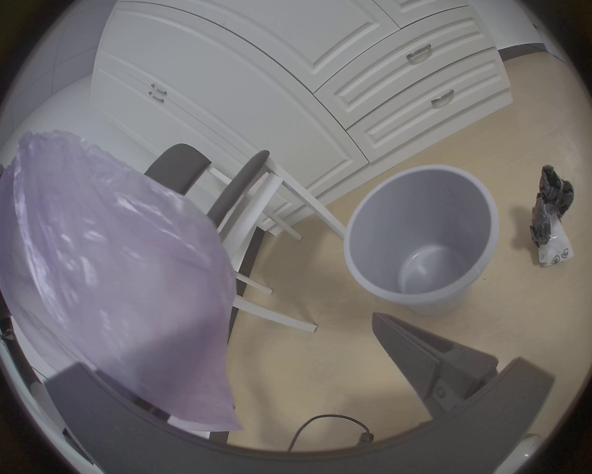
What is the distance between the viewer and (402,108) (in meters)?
0.412

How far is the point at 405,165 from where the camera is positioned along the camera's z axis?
55.8cm

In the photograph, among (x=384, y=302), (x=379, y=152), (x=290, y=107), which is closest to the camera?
(x=384, y=302)

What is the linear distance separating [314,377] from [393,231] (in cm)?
46.2

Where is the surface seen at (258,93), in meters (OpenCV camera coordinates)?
(-0.139, -0.539, 0.463)

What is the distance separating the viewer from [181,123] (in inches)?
22.28

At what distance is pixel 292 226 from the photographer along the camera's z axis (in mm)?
1040

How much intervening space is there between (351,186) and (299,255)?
1.406ft

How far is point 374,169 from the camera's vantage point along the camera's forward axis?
64.6 cm

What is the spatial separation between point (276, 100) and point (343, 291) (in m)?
0.722

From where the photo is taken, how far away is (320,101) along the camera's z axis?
0.462m

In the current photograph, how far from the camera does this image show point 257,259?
1.206 meters

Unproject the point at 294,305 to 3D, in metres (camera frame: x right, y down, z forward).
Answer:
(-0.006, 0.279, 0.629)

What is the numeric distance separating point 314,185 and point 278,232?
1.585 ft

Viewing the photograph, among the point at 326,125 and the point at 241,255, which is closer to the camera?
the point at 326,125

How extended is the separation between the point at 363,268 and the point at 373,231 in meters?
0.098

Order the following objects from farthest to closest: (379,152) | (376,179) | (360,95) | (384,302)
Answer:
(376,179), (379,152), (360,95), (384,302)

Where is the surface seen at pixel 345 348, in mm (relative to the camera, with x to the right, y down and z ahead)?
(137, 304, 377)

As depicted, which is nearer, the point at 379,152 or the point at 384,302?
the point at 384,302

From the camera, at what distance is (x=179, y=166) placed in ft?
1.768

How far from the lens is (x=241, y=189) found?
0.330 metres

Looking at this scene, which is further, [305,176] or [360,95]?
[305,176]

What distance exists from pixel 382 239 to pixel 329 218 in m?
0.199
